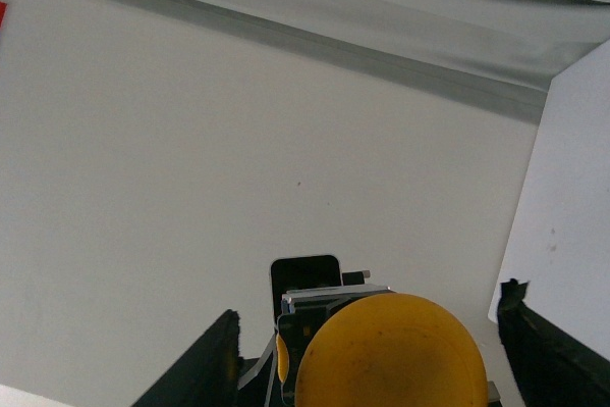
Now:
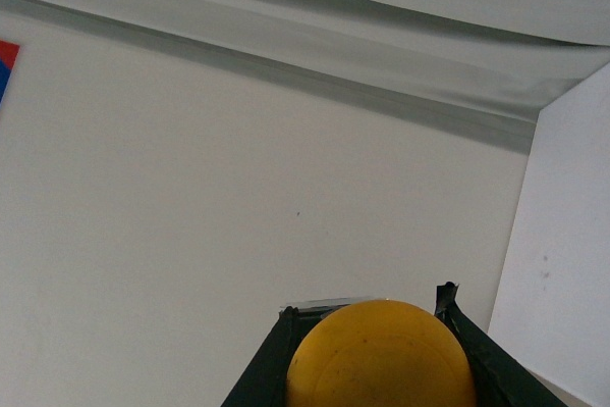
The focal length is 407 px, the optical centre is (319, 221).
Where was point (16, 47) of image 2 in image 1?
[3, 5]
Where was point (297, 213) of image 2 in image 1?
[298, 183]
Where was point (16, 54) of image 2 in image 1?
[4, 13]
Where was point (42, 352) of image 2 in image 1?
[40, 321]
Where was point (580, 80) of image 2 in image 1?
[598, 44]
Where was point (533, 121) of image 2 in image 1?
[544, 90]
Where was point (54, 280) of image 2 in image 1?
[51, 249]
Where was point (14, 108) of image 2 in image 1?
[4, 71]
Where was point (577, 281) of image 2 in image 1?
[586, 254]
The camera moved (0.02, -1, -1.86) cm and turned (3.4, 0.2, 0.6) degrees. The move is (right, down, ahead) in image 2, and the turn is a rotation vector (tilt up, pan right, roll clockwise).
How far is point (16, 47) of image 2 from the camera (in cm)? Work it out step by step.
In image 1: (3, 5)
Lens distortion: small
Corrected for the turn = (3, 5) rotated by (-3.4, -0.2, -0.6) degrees = (8, 38)
Disparity in y = 38 - 47 = -9 px, too small to triangulate
Depth by eye ≈ 82.0 cm
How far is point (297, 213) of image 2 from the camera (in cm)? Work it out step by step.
In image 1: (298, 183)
Lens distortion: small
Corrected for the turn = (298, 183) rotated by (-3.4, -0.2, -0.6) degrees = (296, 207)
Disparity in y = 207 - 213 = -6 px, too small to triangulate
Depth by eye ≈ 79.8 cm
